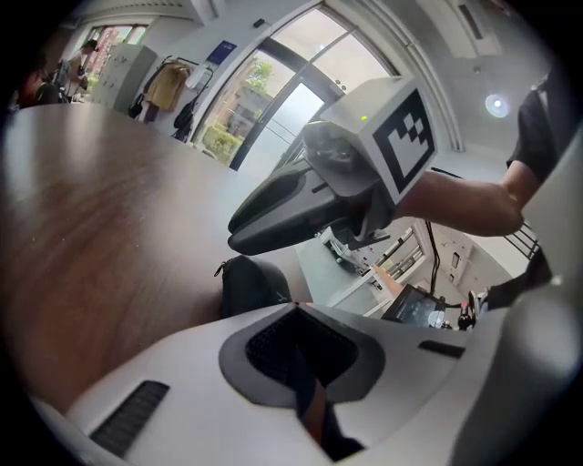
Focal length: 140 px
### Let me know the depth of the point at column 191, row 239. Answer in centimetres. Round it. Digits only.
17

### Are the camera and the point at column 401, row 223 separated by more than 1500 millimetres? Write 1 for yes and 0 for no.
1

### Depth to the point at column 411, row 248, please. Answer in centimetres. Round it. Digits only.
405

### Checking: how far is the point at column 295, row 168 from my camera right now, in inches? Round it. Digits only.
5

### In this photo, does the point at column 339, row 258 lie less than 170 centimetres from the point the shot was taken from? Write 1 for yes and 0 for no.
0

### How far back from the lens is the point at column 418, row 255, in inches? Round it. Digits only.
160

